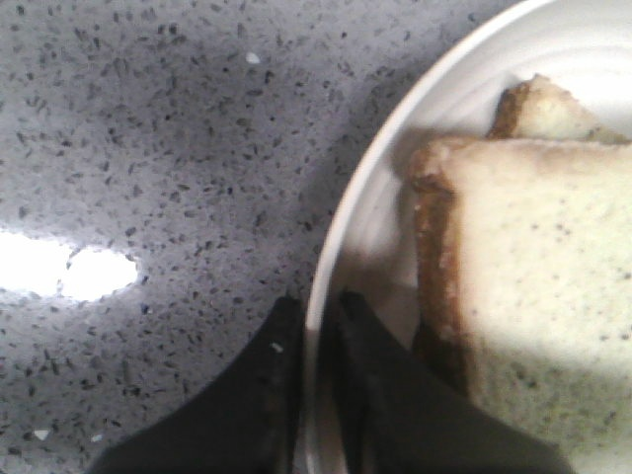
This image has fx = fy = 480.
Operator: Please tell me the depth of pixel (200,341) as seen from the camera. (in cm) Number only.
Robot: 12.6
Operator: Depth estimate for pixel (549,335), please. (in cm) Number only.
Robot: 10.0
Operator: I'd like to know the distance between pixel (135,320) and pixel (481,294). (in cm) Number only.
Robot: 8.3
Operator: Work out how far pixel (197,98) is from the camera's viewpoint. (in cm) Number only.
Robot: 12.4
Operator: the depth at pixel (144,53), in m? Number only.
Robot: 0.120
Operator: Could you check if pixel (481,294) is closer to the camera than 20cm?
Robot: yes
